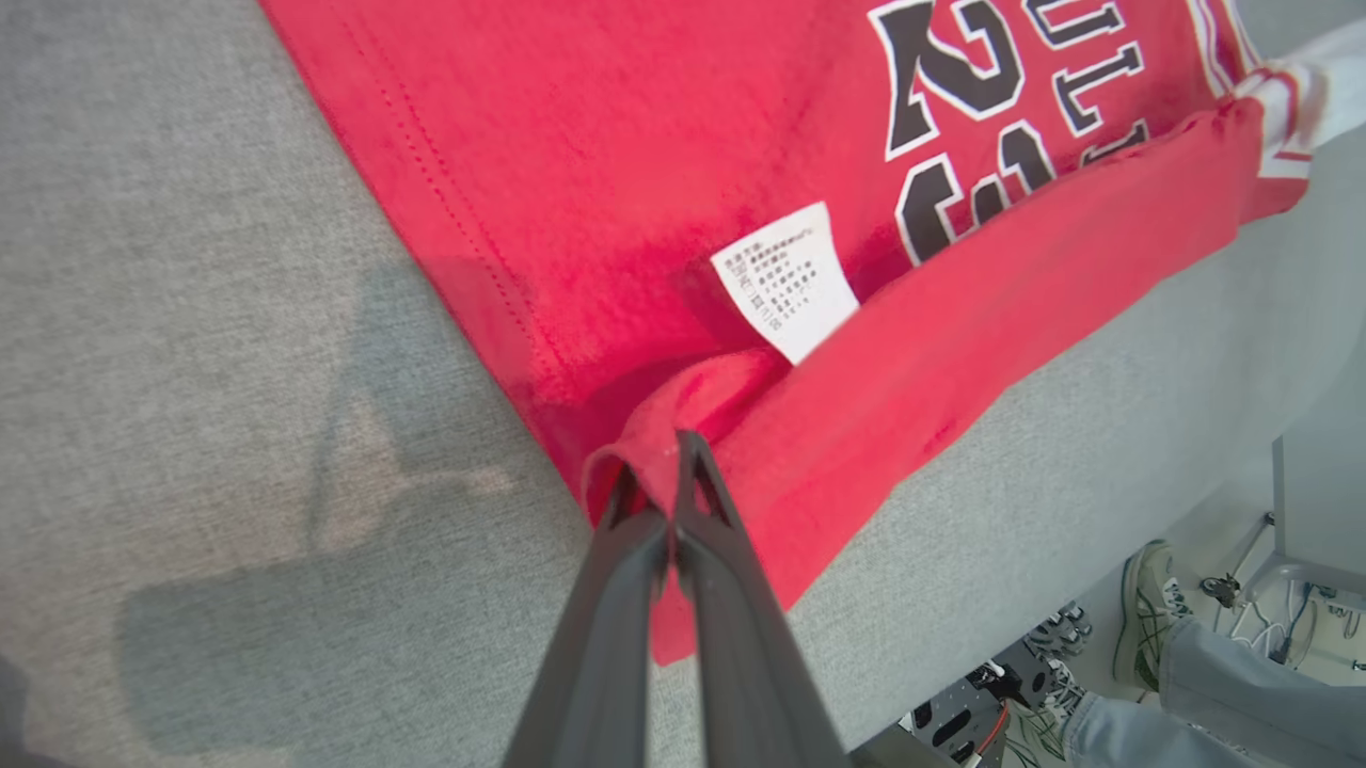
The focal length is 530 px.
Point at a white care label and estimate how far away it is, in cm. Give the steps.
Location: (785, 277)
Opposite edges: (765, 227), (824, 339)
Size in the image = sqrt((824 - 765)^2 + (339 - 227)^2) = 127 px
Physical size: about 3.2 cm
Distance = focal length * physical size / size in the image = 530 * 3.2 / 127 = 13.4 cm
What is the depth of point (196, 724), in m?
0.114
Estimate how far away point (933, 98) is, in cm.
17.6
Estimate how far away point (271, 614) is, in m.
0.118
